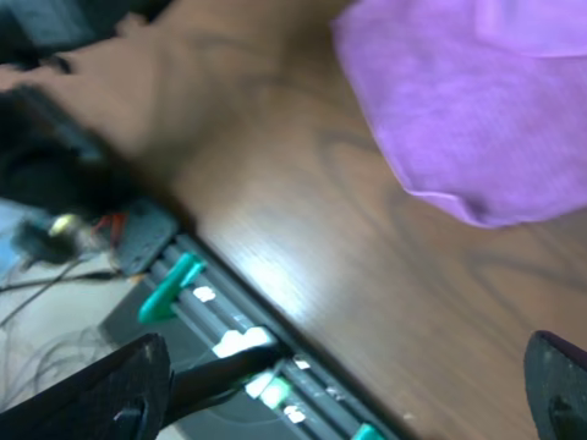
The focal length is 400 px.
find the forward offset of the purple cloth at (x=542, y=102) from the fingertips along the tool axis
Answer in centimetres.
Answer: Something like 32.8cm.
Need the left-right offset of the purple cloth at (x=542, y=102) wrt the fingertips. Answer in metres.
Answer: Roughly 0.194m right for the purple cloth at (x=542, y=102).
